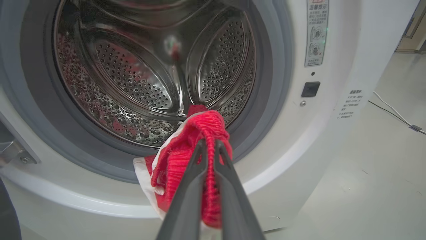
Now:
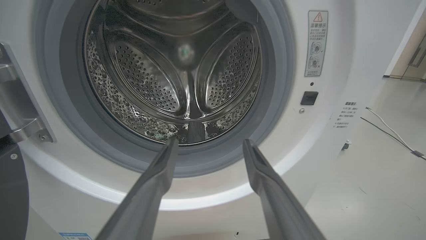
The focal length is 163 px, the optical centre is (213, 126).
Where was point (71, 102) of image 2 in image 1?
[47, 119]
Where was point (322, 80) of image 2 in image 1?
[324, 69]
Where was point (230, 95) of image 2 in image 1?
[224, 86]
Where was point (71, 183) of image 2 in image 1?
[64, 201]
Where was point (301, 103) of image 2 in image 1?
[302, 95]
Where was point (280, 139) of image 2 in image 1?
[280, 135]
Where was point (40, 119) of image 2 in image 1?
[17, 141]
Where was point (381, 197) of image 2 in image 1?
[382, 175]
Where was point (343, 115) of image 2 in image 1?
[348, 105]
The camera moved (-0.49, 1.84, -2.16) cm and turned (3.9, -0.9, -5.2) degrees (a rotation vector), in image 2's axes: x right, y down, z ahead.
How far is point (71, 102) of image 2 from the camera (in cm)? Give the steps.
Same point in image 1: (47, 119)
Lens distortion: too large to triangulate
Depth ≈ 21.6 cm
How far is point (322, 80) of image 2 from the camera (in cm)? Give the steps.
Same point in image 1: (324, 69)
Lens distortion: small
Without the rotation = (324, 69) rotated by (-3.9, 0.9, 5.2) degrees = (330, 91)
Shift in y = 91 − 80 = 11 px
Pixels from centre = 91 − 126 = -35 px
Depth = (focal length × move down − pixels from centre × move ahead) ÷ shift = (163 × 1.84 − (-35) × (-2.16)) ÷ 11 = (299.92 − 75.6) ÷ 11 = 224.32 ÷ 11 = 20.4 cm
